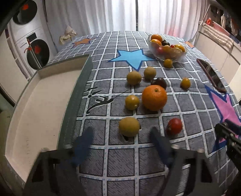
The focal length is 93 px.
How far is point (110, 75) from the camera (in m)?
0.191
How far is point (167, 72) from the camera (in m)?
0.191
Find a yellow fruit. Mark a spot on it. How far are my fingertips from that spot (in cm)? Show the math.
Where the fingertips would meet: pixel (120, 127), depth ~ 13.1 cm
Yellow fruit: pixel (129, 127), depth ~ 10.6 cm
Ahead = object depth - fingertip depth = 10.6 - 13.1 = -2.5 cm
Right of the fingertips ~ 0.9 cm
Down from the fingertips ~ -0.7 cm
Distance = sqrt(ahead**2 + right**2 + down**2) = sqrt((-2.5)**2 + 0.9**2 + (-0.7)**2) = 2.7 cm
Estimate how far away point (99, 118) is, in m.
0.134
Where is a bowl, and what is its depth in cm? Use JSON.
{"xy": [168, 51], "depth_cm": 18.7}
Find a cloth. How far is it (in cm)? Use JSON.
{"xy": [120, 158], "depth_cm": 10.2}
